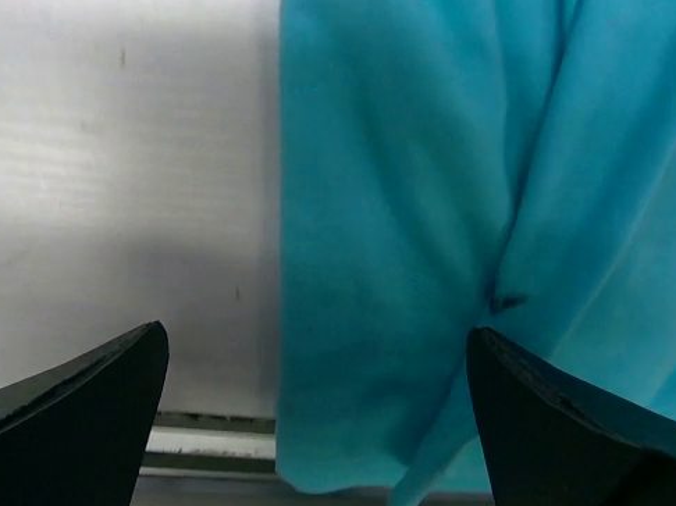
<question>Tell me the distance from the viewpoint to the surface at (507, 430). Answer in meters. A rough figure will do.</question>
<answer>about 0.11 meters</answer>
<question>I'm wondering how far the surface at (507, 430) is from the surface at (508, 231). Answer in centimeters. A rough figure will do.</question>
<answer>about 6 centimeters</answer>
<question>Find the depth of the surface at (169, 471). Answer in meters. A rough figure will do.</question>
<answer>about 0.17 meters</answer>
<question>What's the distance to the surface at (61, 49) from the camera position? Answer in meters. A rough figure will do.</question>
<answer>about 0.12 meters</answer>
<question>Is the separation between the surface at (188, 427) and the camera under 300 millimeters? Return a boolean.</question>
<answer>true</answer>
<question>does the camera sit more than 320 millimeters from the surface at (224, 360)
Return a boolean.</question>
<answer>false</answer>
